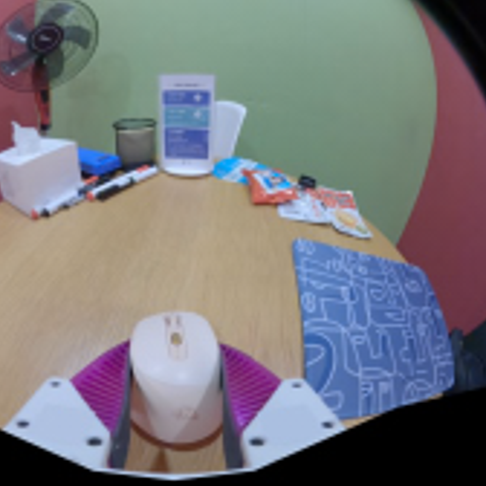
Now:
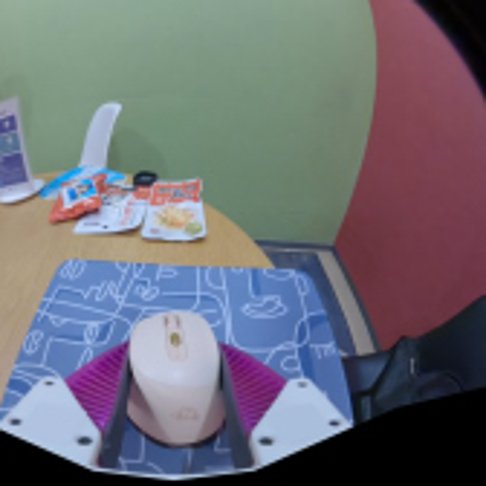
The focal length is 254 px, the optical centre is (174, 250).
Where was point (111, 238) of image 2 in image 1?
[314, 227]
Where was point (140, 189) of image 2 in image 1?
[310, 190]
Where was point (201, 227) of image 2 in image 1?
[365, 229]
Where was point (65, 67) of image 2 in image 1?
[171, 57]
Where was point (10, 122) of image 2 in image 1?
[202, 97]
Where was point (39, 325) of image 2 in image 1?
[307, 288]
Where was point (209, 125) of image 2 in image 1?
[303, 139]
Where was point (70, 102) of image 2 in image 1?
hidden
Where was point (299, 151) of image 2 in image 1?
[372, 175]
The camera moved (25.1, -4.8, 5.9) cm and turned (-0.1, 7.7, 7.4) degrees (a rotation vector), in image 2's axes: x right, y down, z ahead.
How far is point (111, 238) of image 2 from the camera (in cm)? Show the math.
Same point in image 1: (314, 227)
Lens distortion: too large to triangulate
Depth by eye ≈ 32.9 cm
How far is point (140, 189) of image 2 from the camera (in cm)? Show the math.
Same point in image 1: (310, 190)
Lens distortion: too large to triangulate
Depth by eye ≈ 41.8 cm
